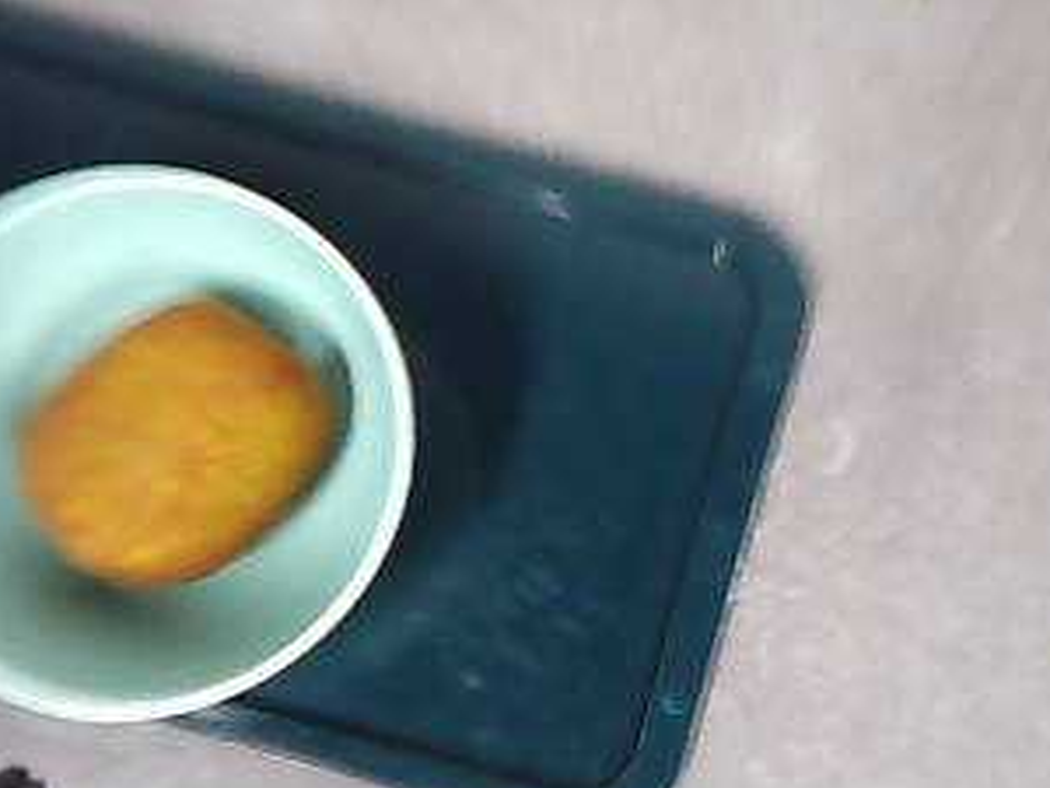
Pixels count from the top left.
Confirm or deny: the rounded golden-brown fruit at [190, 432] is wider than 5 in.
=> no
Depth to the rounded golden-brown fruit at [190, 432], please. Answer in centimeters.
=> approximately 35.5 cm
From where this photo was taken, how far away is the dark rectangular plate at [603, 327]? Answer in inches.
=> approximately 15.9 in
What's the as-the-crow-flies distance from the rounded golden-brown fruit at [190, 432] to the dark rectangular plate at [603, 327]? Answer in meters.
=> approximately 0.108 m
